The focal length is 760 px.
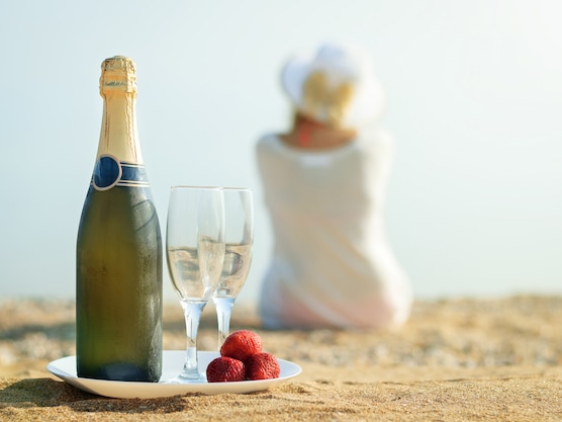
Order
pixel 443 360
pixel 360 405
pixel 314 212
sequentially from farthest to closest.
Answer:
pixel 314 212 > pixel 443 360 > pixel 360 405

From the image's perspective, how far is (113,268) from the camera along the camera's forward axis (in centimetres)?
213

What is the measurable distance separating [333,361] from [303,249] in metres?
2.07

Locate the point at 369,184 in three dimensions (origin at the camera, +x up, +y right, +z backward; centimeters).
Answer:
(23, 76, -651)

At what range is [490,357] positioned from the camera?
5.14 m

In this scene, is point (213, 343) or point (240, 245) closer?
point (240, 245)

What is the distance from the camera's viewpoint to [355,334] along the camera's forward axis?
6.28 meters

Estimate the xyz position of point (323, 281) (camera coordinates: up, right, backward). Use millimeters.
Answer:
(-613, 372, -6546)

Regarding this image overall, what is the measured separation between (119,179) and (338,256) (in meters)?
4.46

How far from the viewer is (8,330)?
6.39m

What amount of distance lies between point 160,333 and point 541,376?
1530 mm

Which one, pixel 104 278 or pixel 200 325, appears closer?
pixel 104 278

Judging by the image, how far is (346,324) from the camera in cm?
654

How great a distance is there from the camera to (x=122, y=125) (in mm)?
2179

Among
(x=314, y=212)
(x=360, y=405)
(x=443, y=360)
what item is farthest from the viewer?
(x=314, y=212)

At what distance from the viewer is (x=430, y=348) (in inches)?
215

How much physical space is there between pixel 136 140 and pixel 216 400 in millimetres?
781

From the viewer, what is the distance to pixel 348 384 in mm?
2750

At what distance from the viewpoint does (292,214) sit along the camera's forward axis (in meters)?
6.44

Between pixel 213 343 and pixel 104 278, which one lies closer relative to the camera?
pixel 104 278

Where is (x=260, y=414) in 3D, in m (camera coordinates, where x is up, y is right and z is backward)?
(-0.50, -0.05, -1.87)

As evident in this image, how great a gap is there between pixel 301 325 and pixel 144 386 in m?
4.65

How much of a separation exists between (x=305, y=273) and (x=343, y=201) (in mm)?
706
